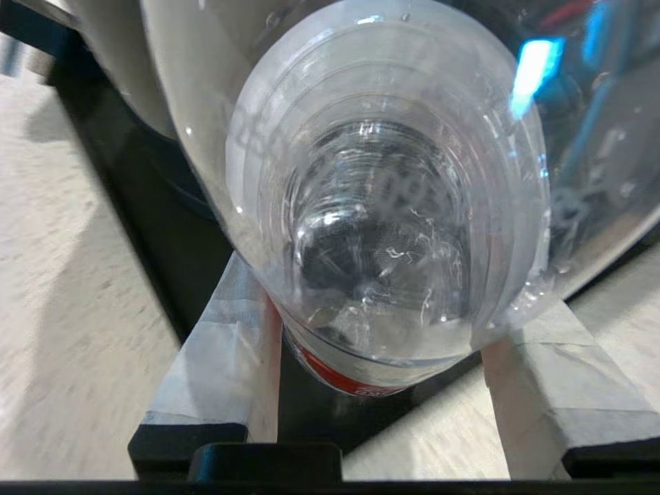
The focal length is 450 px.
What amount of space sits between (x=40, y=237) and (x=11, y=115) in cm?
7.4

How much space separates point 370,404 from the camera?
0.199 m

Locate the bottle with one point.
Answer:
[386,205]

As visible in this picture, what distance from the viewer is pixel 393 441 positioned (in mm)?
195

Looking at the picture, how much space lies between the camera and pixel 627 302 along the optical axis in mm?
236

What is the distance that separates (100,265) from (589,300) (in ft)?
0.833

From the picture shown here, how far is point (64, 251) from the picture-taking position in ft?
0.717

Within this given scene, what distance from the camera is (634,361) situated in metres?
0.225

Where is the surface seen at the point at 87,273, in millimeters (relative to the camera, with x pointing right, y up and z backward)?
(-119, -13, -215)

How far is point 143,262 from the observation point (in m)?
0.216

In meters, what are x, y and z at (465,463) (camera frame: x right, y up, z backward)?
(0.059, -0.095, -0.192)

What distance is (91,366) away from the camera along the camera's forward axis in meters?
0.203

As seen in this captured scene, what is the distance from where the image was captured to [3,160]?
23.1 centimetres

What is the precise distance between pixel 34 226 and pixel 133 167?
0.057m
